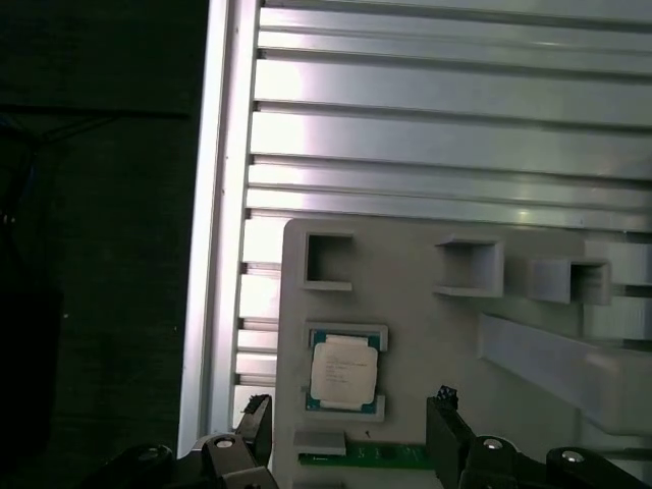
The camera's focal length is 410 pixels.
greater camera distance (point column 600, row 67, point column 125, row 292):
Point column 125, row 292
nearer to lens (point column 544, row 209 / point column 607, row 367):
Point column 607, row 367
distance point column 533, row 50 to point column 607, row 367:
25 centimetres
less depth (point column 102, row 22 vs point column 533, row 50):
Point column 533, row 50
